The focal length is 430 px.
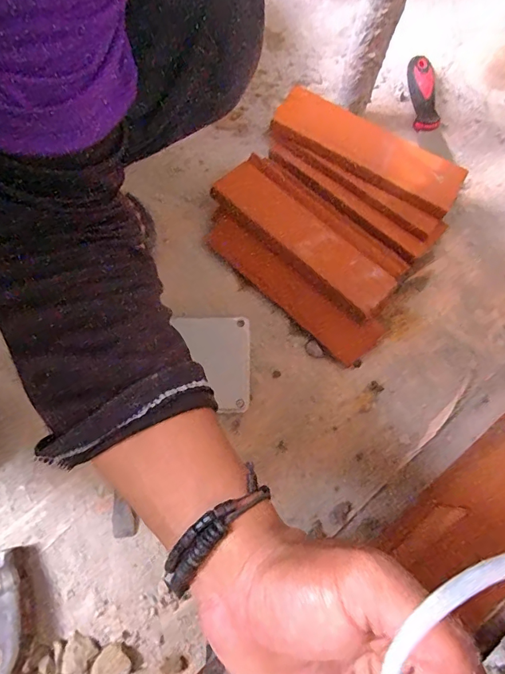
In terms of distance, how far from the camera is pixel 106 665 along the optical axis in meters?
0.411

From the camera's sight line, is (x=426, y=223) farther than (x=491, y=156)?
No

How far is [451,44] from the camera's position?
656mm

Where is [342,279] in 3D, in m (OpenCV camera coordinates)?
(0.098, -0.063, 0.474)

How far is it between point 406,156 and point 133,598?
0.568m

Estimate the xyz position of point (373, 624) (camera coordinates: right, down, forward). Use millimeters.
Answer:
(42, 99, 150)

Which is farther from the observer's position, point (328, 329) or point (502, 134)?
point (502, 134)

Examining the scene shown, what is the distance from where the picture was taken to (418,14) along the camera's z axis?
0.682m

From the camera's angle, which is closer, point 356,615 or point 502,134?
point 356,615

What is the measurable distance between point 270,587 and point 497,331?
478 millimetres

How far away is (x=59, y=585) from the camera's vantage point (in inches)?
17.33

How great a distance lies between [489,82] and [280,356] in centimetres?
52.3

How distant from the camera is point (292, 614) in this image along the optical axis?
0.523ft

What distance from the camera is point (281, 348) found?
0.522 meters

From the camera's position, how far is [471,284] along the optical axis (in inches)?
21.74

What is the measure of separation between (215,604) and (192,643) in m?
0.304

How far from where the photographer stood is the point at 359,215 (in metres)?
0.533

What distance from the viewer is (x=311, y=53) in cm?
64.2

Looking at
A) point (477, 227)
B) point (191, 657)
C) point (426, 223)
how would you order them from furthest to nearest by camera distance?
1. point (477, 227)
2. point (426, 223)
3. point (191, 657)

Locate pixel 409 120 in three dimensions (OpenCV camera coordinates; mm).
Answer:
(223, -309, 619)

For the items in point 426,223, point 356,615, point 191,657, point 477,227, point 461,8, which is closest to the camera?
point 356,615

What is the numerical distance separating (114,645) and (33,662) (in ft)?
0.258

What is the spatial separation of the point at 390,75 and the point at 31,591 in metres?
0.790
